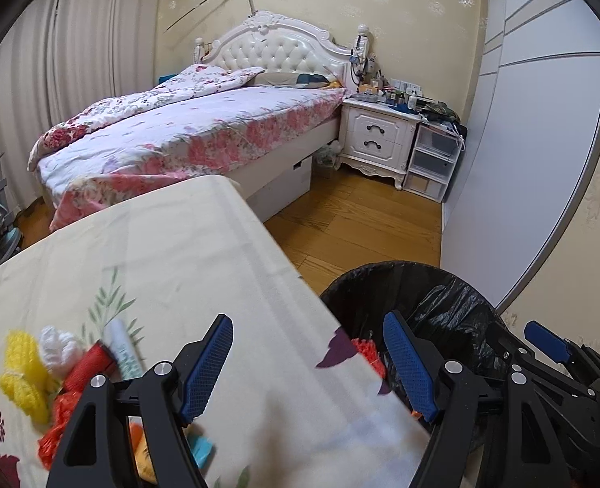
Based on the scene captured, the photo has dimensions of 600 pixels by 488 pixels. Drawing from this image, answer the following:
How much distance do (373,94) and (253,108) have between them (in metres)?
1.130

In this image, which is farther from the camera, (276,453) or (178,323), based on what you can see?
(178,323)

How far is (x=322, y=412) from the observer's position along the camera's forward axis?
0.420ft

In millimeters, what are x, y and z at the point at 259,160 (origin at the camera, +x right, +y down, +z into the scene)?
(-171, -349, 991)

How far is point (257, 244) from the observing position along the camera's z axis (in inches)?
9.47

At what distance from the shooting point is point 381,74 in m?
1.571

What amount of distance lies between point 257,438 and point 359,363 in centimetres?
8.5

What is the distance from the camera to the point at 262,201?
119.7cm

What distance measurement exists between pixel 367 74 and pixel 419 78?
0.419 meters

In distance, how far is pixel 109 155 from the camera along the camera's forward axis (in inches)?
18.99

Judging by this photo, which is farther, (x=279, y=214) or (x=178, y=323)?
(x=279, y=214)

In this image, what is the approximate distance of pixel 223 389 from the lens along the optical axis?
136 mm

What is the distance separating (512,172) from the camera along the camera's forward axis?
513 mm

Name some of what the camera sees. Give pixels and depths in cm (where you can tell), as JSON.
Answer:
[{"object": "orange-red bag", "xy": [57, 420]}, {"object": "red roll", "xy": [87, 365]}, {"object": "cream tablecloth", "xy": [162, 265], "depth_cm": 21.4}, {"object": "white tube", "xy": [124, 351], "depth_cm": 13.1}, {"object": "floral cover", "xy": [191, 135], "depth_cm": 63.6}, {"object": "white nightstand", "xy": [379, 137], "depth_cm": 153.8}]

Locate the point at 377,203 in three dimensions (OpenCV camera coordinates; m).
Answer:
(0.496, -0.263, 1.530)

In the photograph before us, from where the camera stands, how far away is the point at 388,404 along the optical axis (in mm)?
130

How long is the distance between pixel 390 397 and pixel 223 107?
1.092m

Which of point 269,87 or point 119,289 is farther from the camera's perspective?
point 269,87
